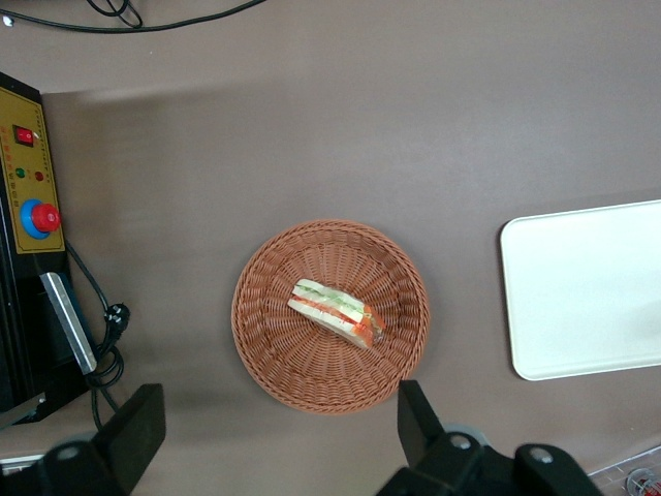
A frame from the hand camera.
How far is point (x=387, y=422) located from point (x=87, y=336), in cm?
50.4 centimetres
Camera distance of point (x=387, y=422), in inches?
25.9 inches
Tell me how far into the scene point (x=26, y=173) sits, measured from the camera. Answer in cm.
57.2 centimetres
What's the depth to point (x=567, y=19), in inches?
24.7 inches
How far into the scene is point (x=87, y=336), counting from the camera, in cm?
63.5 centimetres
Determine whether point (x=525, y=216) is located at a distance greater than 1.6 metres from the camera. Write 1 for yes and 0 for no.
0
